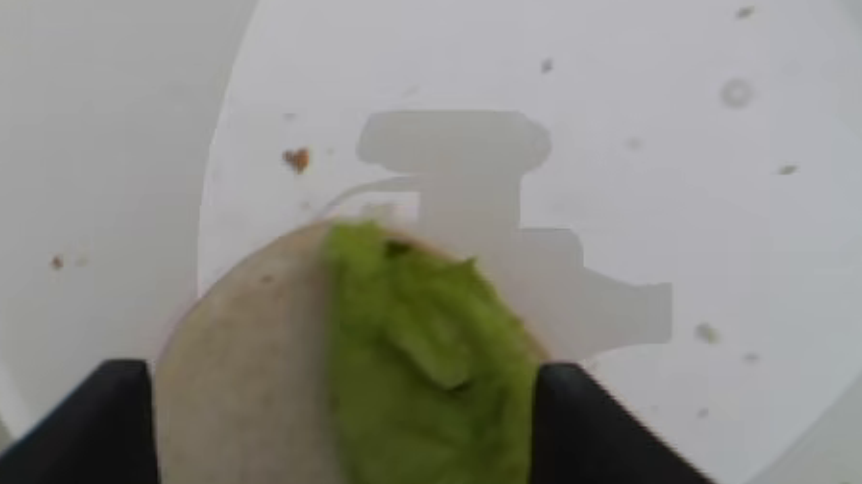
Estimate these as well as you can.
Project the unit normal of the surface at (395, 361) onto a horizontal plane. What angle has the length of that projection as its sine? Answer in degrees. About 2°
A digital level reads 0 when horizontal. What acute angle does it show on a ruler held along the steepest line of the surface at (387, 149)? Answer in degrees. About 2°
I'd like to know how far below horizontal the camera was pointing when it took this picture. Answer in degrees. About 81°
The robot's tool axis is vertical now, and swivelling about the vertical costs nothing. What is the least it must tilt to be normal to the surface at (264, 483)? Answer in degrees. About 3°
